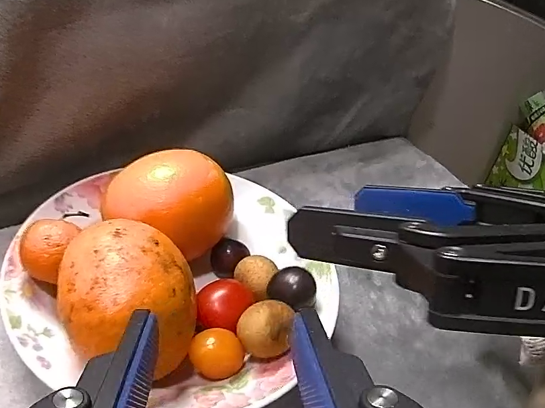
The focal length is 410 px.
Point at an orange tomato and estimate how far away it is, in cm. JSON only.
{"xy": [216, 352], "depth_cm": 17.4}
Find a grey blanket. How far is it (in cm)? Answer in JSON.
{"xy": [31, 51], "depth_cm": 19.9}
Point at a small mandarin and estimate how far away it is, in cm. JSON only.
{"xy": [45, 248], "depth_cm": 18.4}
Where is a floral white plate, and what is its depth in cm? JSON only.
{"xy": [266, 218], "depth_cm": 26.1}
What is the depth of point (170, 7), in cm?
23.1
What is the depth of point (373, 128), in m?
0.395
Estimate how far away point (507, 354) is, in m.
0.211
